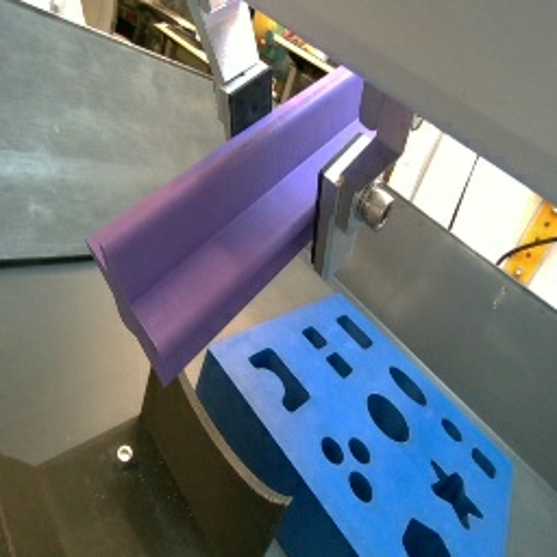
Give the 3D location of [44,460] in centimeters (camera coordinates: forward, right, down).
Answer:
(21.4, -14.5, 8.7)

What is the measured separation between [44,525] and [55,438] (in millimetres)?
55

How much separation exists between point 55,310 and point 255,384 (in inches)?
7.33

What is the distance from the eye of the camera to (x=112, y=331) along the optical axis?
0.308m

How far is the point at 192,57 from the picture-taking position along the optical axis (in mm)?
2687

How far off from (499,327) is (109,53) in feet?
1.925

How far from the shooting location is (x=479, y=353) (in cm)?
49.1

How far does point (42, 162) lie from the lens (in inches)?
13.21

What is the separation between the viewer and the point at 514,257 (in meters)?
0.516

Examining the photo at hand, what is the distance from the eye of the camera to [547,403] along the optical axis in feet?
1.463

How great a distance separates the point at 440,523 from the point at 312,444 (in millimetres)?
104

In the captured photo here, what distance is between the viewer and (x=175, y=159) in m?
0.460

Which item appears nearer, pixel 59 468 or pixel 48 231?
pixel 59 468

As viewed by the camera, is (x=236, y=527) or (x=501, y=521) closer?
(x=236, y=527)

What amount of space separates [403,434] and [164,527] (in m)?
0.214

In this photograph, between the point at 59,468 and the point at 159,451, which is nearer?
the point at 59,468

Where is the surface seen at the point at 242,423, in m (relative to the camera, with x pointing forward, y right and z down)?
(0.253, -0.022, 0.081)

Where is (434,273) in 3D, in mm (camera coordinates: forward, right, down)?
(530, 254, -6)

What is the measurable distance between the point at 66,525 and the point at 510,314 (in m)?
0.539

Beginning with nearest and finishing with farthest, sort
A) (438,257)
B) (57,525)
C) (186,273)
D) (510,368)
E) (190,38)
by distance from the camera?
(186,273)
(57,525)
(510,368)
(438,257)
(190,38)

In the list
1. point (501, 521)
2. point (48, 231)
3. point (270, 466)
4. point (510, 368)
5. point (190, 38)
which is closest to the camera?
point (270, 466)

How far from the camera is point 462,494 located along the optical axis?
0.281 m

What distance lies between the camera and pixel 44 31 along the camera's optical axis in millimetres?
356
